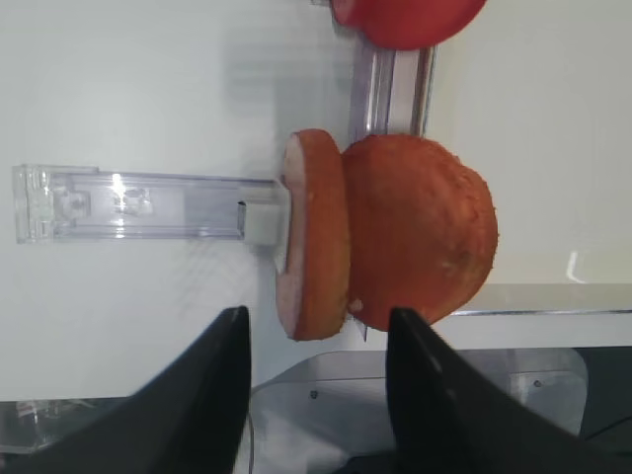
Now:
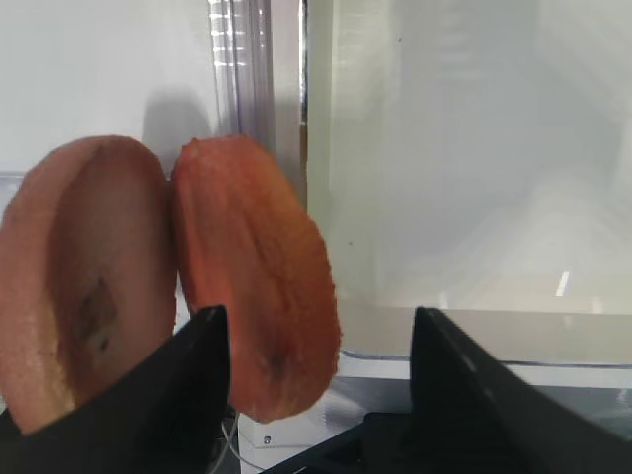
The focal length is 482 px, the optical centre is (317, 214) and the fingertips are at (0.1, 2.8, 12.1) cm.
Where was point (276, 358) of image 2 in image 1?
[464, 253]
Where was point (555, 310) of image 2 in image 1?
[566, 281]
